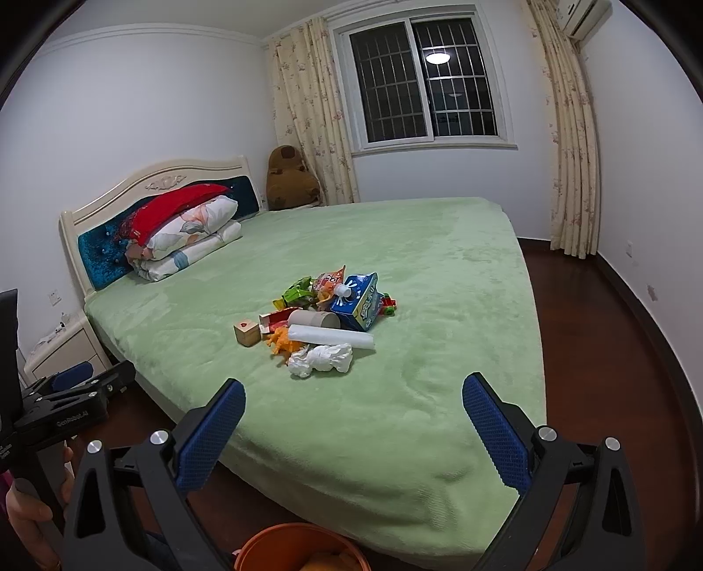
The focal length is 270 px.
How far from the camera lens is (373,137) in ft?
7.804

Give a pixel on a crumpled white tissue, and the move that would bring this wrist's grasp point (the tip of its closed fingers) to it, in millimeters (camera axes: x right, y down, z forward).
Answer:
(323, 359), offset (-42, 35, 221)

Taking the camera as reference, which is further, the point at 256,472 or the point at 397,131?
the point at 397,131

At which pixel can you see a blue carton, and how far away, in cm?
(358, 301), 41.5 cm

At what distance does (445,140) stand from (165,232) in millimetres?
2283

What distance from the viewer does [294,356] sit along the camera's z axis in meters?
0.362

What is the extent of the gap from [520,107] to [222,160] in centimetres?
257.4

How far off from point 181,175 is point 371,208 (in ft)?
4.914

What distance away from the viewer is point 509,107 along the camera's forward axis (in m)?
1.496

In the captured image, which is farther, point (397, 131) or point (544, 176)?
point (397, 131)

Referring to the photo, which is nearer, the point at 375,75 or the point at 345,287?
the point at 345,287

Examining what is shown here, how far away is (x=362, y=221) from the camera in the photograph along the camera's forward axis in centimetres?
126.0

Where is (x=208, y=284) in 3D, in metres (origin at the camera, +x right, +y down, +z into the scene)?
(-0.510, -0.072, 0.842)

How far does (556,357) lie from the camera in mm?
940

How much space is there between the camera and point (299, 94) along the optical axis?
2105mm

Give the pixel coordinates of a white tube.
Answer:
(332, 336)

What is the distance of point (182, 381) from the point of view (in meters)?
0.402

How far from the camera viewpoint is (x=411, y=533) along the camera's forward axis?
0.661 ft

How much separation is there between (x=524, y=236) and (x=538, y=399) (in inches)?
88.56

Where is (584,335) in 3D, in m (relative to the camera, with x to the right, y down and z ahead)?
(1.166, 0.151, 0.997)

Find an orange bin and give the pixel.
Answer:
[301, 548]

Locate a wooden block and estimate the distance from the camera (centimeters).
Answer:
(246, 332), 44.5 centimeters
